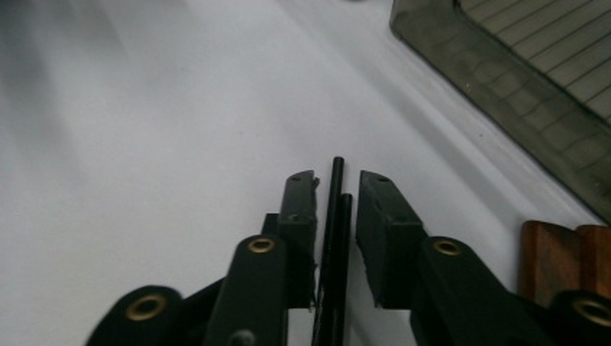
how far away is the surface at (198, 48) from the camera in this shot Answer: 6.5 in.
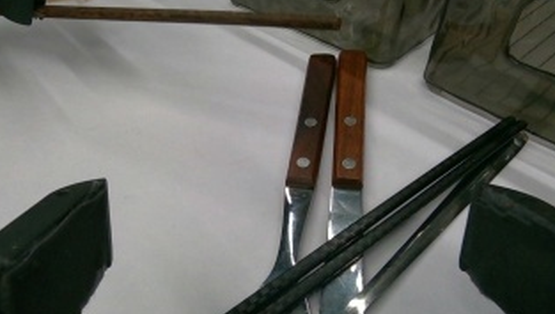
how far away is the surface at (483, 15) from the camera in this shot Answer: 6.9 in.
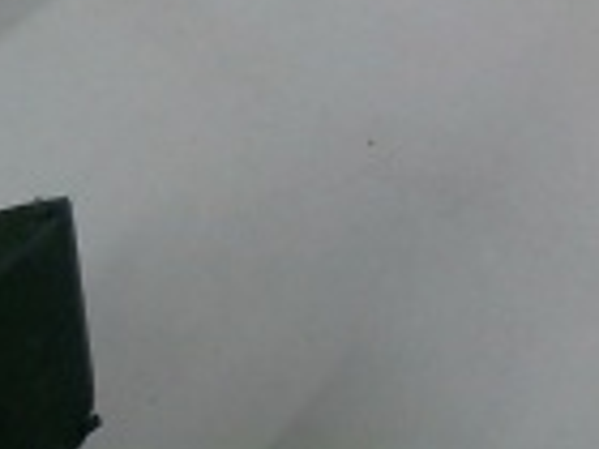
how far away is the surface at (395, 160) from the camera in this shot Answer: 6.0 in.
